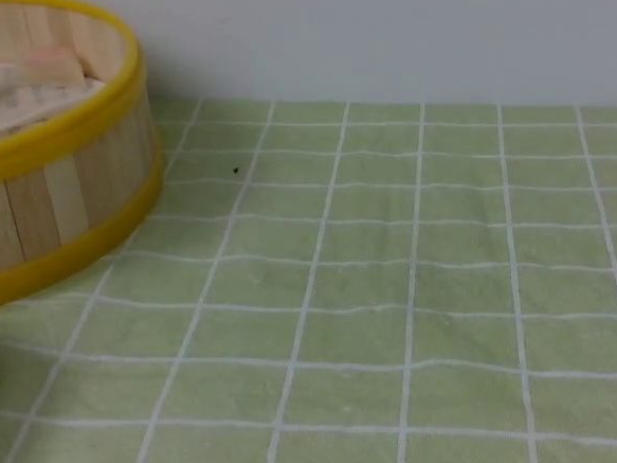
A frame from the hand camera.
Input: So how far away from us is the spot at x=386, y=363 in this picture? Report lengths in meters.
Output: ~0.386 metres.
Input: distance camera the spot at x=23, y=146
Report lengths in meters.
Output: ~0.401 metres.
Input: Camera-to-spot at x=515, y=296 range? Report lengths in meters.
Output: ~0.426 metres.
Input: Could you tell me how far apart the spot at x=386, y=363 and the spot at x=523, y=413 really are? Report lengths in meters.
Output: ~0.059 metres.
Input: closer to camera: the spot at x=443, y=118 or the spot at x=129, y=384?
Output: The spot at x=129, y=384.
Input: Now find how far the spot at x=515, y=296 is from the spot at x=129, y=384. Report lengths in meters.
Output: ~0.173 metres.
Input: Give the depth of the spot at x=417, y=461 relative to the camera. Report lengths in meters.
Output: ~0.339 metres.
